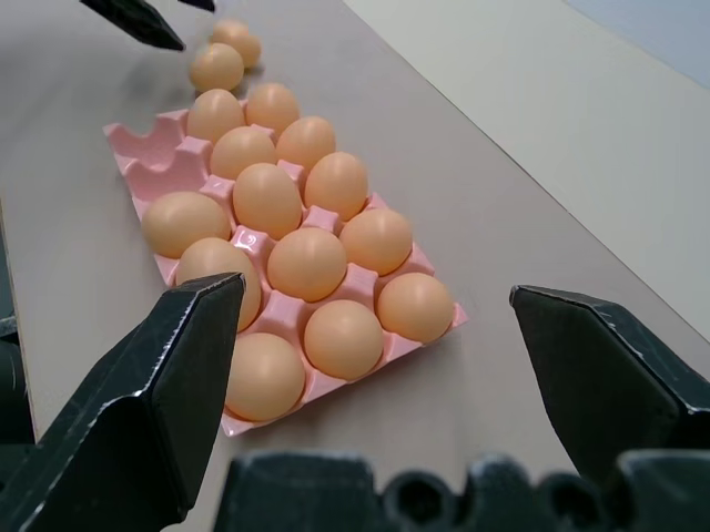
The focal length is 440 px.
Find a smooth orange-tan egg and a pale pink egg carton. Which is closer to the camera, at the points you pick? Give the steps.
Smooth orange-tan egg: pixel (181, 218), depth ≈ 22.9 cm
Pale pink egg carton: pixel (151, 172), depth ≈ 27.6 cm
Compare the depths: 22.9 < 27.6
Closer to the camera: smooth orange-tan egg
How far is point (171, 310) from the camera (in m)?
0.069
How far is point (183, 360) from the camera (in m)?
0.065
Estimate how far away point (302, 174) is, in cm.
28.9
